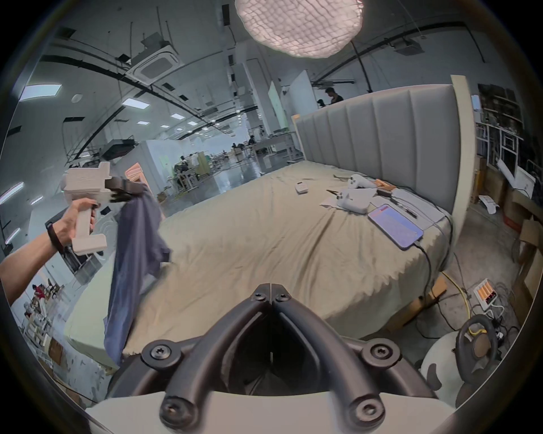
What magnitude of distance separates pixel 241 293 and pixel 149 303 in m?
0.33

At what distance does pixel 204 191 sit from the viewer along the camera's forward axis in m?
4.43

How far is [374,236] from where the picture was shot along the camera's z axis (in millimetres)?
342

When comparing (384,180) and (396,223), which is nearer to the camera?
(396,223)

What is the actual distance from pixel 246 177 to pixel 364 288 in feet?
13.43

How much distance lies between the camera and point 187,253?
55.2 centimetres

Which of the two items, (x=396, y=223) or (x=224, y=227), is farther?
(x=224, y=227)

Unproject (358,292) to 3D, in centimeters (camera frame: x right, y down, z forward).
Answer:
(15.7, 13.7, 24.3)

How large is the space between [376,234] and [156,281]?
702mm

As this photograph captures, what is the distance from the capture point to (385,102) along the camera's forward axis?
35.4cm

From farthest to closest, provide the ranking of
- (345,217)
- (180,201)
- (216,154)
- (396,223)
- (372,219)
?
(216,154), (180,201), (345,217), (372,219), (396,223)

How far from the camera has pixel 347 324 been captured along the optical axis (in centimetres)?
23.7

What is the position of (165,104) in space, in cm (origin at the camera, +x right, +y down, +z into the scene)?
(-495.6, -522.5, 513.7)

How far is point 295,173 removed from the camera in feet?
3.26

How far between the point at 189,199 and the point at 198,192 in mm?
493

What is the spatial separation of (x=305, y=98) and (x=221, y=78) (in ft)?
20.88

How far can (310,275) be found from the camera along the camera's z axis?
12.52 inches

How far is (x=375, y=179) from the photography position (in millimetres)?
586

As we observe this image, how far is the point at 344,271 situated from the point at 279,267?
0.15 metres

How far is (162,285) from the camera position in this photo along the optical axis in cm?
42.0

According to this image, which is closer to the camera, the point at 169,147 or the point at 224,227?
the point at 224,227

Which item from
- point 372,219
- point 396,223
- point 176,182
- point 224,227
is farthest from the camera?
point 176,182

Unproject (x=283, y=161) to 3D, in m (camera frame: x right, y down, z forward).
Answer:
(0.312, -1.507, 4.199)
